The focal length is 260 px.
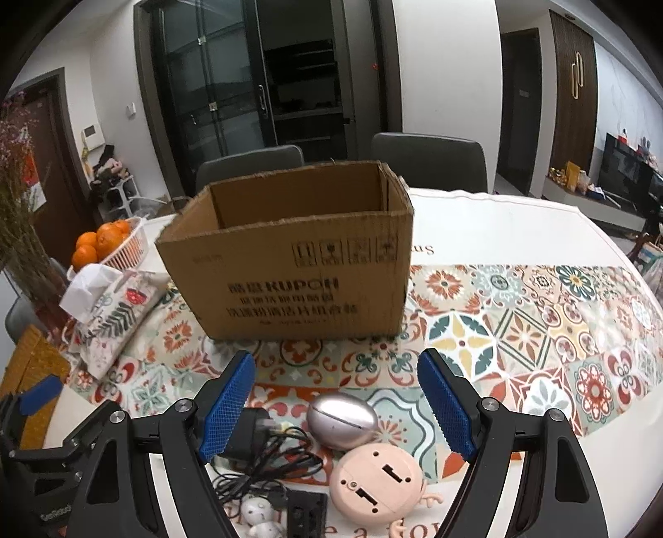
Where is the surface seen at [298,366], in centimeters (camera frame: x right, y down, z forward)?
(-3.9, 8.7, 25.9)

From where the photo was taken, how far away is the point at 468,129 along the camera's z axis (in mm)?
1067

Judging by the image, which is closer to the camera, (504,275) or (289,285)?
(289,285)

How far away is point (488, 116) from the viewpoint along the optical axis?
985 mm

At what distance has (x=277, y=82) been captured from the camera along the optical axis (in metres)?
2.47

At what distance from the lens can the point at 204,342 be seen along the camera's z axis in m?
0.29

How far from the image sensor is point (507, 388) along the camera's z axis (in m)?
0.21

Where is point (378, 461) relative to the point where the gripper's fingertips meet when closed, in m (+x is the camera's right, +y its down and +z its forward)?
(0.031, 0.094, 0.025)

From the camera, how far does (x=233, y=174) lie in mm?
654

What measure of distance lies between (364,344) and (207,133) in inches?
65.99

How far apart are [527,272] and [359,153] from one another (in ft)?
4.69

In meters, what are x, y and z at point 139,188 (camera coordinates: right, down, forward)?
(-1.473, -0.731, 1.398)

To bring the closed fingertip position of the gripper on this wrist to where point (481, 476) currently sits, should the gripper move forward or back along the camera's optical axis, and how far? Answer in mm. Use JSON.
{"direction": "back", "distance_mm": 86}

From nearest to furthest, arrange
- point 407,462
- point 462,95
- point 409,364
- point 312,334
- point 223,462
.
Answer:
1. point 407,462
2. point 223,462
3. point 409,364
4. point 312,334
5. point 462,95

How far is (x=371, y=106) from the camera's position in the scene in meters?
1.24

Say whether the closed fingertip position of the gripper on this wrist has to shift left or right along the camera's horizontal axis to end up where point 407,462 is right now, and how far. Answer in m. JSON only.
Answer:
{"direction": "right", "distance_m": 0.052}

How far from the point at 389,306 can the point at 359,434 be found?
11.9 cm

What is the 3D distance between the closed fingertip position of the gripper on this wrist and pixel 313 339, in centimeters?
15.2

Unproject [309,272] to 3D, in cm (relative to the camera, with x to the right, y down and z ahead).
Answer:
(-2.1, -1.0, 20.8)

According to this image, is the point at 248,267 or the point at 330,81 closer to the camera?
the point at 248,267

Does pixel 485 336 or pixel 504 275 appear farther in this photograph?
pixel 504 275

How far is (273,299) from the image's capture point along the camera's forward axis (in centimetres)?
23.2

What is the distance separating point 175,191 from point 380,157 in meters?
1.52

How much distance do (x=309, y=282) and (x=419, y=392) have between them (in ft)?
0.49

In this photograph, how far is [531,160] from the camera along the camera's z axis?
1955mm

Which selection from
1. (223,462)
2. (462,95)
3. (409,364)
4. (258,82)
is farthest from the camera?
(258,82)

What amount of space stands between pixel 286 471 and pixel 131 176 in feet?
6.79
